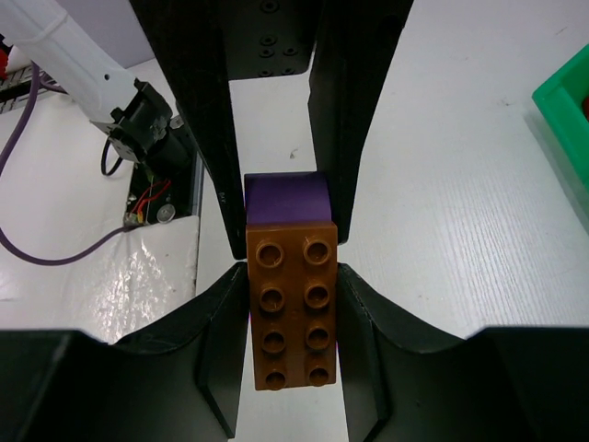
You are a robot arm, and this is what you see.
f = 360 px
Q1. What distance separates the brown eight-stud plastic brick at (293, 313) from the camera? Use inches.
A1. Approximately 5.0in

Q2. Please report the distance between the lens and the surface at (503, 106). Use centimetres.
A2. Approximately 43.5cm

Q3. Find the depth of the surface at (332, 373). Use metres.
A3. Approximately 0.133m

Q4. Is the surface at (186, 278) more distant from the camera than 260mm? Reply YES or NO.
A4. YES

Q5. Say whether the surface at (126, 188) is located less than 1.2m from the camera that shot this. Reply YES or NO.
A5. YES

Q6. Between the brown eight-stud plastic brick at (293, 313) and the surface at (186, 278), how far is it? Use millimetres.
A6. Approximately 366mm

